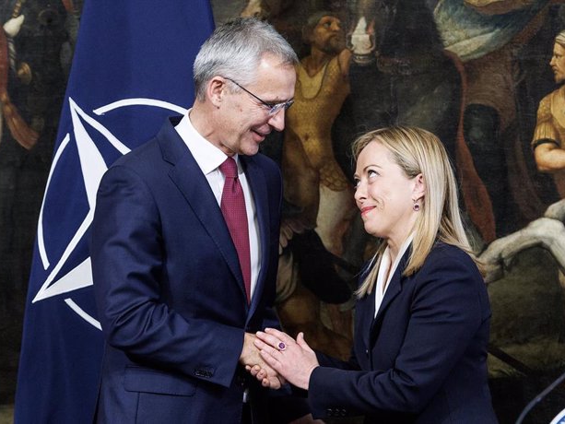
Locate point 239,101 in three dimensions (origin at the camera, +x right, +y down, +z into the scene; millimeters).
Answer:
(-148, -378, 6009)

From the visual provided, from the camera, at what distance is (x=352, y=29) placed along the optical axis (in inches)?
363

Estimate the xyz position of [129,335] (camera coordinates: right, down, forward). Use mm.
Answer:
(-475, 382, 5441)

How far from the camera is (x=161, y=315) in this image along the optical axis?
5479mm

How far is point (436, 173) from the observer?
18.4ft

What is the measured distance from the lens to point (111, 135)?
24.9 feet

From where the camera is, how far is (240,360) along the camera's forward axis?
5.74 meters

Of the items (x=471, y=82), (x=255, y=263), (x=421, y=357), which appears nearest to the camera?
(x=421, y=357)

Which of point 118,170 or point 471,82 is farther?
point 471,82

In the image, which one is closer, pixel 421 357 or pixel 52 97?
pixel 421 357

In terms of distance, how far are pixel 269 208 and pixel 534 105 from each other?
286 centimetres

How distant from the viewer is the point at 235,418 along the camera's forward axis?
19.3 ft

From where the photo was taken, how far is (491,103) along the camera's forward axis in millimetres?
9000

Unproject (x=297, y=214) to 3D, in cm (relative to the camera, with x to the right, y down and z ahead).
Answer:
(8, 1, 941)

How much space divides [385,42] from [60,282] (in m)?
2.47

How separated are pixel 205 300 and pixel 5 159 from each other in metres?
4.02

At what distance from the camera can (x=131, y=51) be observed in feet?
24.8

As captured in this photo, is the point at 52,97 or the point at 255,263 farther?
the point at 52,97

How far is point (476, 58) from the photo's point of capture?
901cm

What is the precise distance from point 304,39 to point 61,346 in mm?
2445

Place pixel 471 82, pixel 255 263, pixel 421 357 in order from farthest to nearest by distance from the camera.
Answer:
pixel 471 82 → pixel 255 263 → pixel 421 357

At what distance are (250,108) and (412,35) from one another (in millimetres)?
3236

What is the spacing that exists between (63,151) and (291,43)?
1.99 meters
